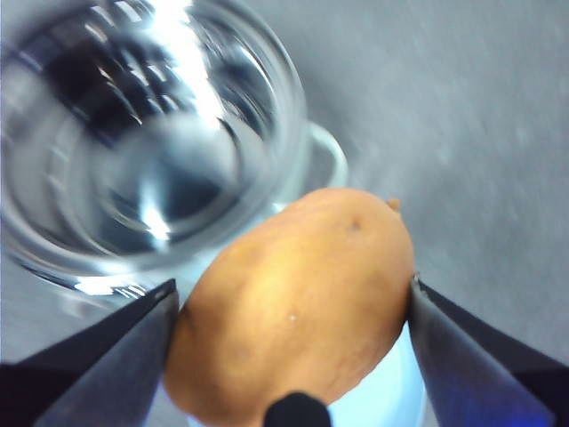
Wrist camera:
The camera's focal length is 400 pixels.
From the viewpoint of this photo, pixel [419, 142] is 42.6 cm away.
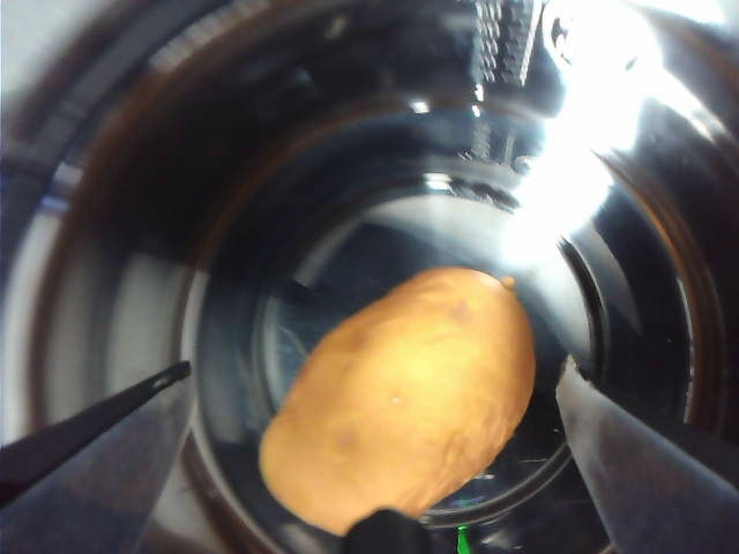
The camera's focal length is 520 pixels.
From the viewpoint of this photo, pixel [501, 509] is 19.6 cm away.
